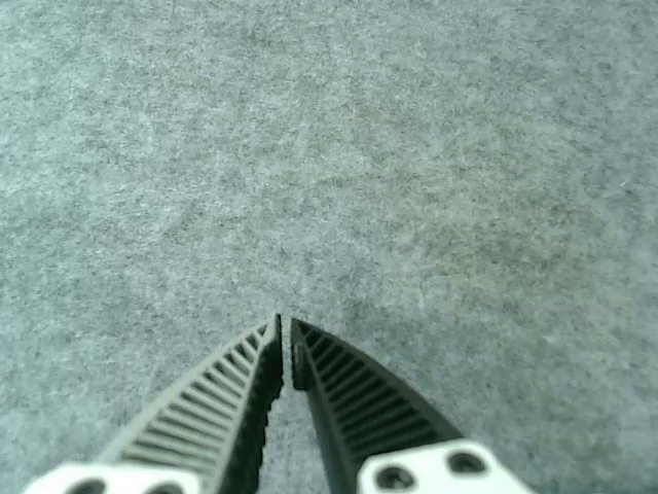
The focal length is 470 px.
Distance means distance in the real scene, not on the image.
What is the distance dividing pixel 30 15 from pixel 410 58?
174 mm

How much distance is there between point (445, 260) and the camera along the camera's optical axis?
0.614 feet

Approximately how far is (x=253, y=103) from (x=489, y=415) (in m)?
0.158

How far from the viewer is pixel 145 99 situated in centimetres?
20.5

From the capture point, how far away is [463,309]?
0.599ft

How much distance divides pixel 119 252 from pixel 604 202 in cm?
19.8

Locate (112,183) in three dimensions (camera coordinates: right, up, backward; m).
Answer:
(-0.086, 0.025, -0.195)

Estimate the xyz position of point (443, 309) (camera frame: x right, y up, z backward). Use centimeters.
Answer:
(4.9, -2.6, -18.3)

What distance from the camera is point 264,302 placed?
0.183m

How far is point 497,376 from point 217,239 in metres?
0.121

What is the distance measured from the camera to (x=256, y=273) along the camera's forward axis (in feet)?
0.611

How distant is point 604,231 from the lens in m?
0.191

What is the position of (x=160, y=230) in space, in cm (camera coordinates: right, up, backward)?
(-6.4, 0.5, -19.0)

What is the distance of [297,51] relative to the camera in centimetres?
21.0

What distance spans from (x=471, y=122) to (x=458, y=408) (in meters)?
0.117

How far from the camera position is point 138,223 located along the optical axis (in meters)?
0.191

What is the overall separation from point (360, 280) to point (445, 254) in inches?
1.42

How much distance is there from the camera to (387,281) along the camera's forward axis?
18.5 cm
